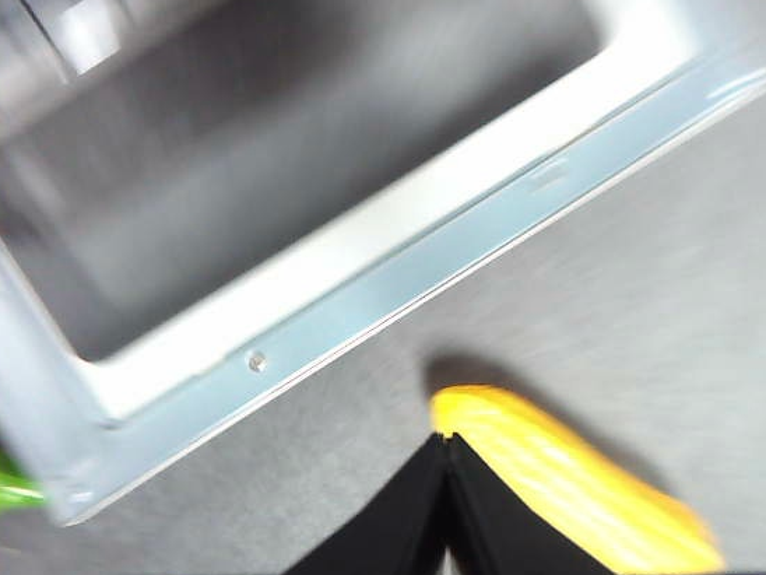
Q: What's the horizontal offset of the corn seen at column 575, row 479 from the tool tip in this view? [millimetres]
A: 49 millimetres right
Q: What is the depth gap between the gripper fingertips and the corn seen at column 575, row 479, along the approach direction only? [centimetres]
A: 10.3 centimetres
